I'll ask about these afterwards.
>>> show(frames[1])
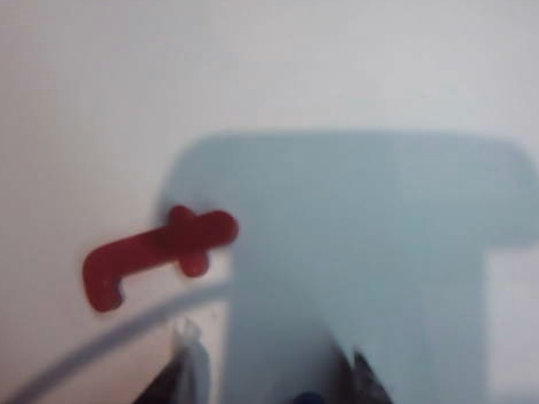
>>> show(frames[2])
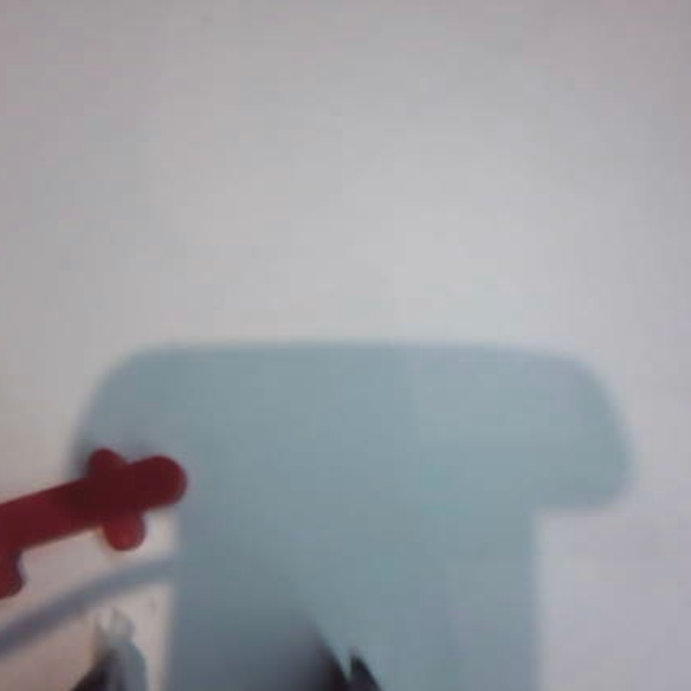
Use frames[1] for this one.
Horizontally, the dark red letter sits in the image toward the left.
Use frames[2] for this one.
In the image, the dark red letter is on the left.
